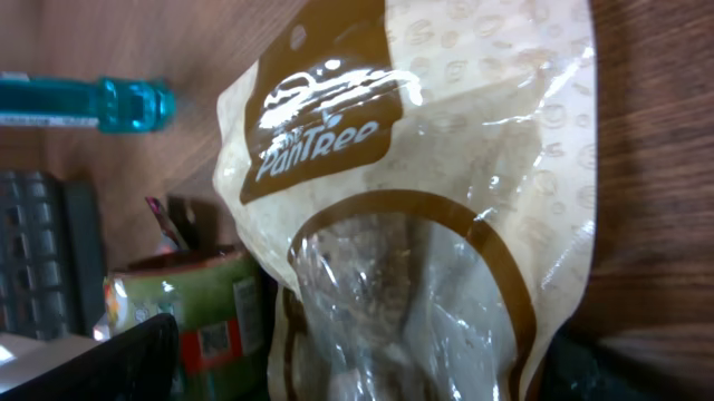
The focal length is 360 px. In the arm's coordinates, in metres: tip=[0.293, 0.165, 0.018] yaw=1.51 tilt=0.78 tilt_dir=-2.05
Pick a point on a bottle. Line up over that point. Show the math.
Bottle: pixel (123, 106)
Spot straight below the gripper: (352, 332)
Offset right in the picture ≈ -0.226 m
Offset up in the picture ≈ 0.075 m
Picture right, in the arm's axes = (cos(yaw), sin(yaw)) = (cos(1.51), sin(1.51)) = (0.061, 0.998)
Picture up, in the arm's axes = (-sin(yaw), cos(yaw)) = (-0.998, 0.061)
Move = offset right × picture right + offset up × picture up = -0.226 × (0.061, 0.998) + 0.075 × (-0.998, 0.061) = (-0.089, -0.221) m
New position = tip + move = (0.293, 0.165) + (-0.089, -0.221) = (0.204, -0.056) m
Length of the move = √((-0.089)² + (-0.221)²) = 0.238 m
Lined up before moving (within 0.02 m)? 0.238 ≥ 0.02, so no
